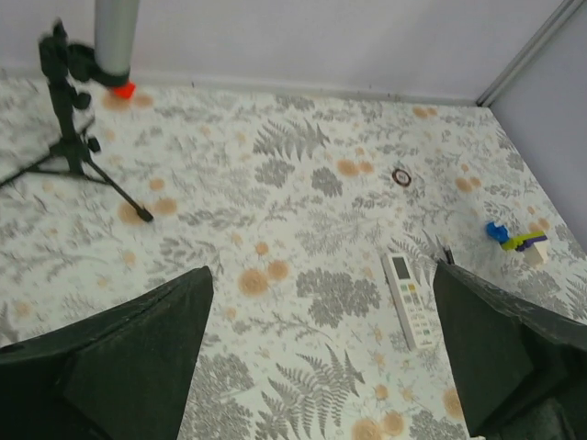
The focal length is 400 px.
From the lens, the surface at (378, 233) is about sixty-five centimetres away.
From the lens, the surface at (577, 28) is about seventy-nine centimetres away.
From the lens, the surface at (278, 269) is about fifty-six centimetres away.
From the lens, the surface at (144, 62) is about sixty-six centimetres away.
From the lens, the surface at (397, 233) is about sixty-six centimetres away.
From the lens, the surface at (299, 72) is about seventy-seven centimetres away.
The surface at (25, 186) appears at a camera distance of fifty-two centimetres.
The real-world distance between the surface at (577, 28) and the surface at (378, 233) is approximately sixty-five centimetres.
